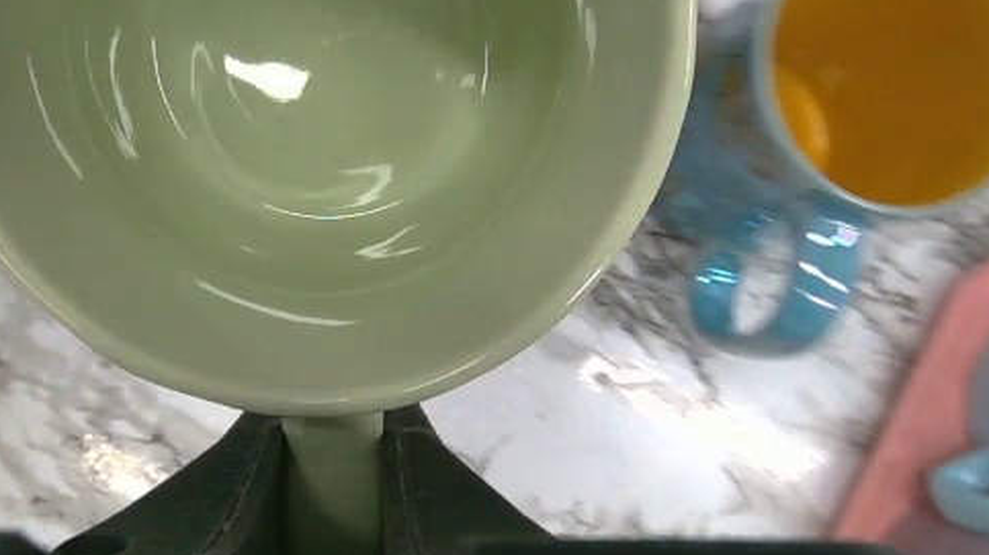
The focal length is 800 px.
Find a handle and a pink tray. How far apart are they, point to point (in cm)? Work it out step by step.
Handle: at (828, 226), depth ≈ 22.5 cm
Pink tray: at (924, 435), depth ≈ 32.4 cm
Gap across the image ≈ 12.3 cm
Depth gap = 32.4 - 22.5 = 9.9 cm
Distance = √(gap across the image² + depth gap²) = √(12.3² + 9.9²) = 15.8 cm
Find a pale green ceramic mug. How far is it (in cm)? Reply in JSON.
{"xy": [299, 87], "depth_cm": 14.3}
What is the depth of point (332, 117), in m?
0.145
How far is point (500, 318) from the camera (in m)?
0.107
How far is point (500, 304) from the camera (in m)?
0.110
